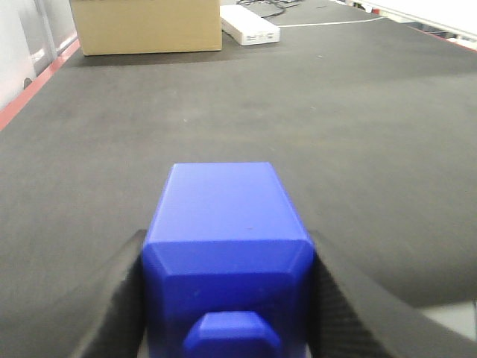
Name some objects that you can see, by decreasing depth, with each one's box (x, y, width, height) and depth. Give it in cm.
white power strip: [220, 4, 60, 41]; 133.9 cm
cardboard box: [71, 0, 150, 55]; 116.6 cm

